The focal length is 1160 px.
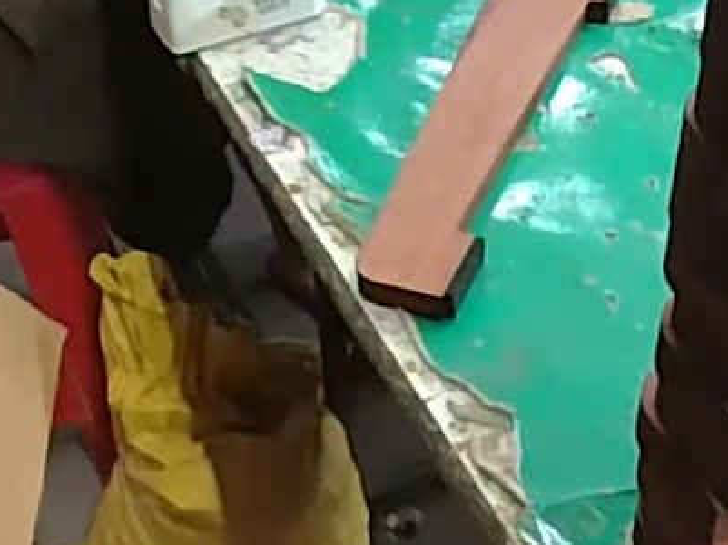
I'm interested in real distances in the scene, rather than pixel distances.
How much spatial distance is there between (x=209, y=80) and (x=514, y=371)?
32.9 centimetres

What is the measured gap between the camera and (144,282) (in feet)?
3.72

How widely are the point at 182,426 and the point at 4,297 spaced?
13.08 inches

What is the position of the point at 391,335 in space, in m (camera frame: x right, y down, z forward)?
(0.013, 0.031, 0.575)

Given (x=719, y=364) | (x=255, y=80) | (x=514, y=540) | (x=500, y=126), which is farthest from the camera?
(x=255, y=80)

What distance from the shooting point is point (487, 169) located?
658 mm

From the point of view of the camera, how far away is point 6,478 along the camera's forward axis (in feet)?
2.36

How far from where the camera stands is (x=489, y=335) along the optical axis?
57.7 cm

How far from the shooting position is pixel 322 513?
1126mm

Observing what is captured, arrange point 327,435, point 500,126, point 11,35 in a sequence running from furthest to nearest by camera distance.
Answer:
point 327,435, point 11,35, point 500,126

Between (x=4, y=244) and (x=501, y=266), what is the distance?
74.6cm

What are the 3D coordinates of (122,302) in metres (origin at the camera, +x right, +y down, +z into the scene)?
(-0.239, 0.030, 1.135)

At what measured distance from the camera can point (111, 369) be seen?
3.826ft

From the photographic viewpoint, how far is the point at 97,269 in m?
1.14

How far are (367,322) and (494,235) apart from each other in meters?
0.09

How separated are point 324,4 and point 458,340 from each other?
34.8 centimetres

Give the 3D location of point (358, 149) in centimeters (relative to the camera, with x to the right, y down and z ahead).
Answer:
(-0.3, -7.4, 70.4)

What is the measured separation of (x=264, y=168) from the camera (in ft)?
2.27

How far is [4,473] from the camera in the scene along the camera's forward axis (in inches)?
28.43

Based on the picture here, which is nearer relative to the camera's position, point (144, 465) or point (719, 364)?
point (719, 364)

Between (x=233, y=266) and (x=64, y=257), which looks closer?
(x=64, y=257)

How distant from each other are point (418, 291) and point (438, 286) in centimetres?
1.0

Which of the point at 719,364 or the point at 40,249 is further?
the point at 40,249
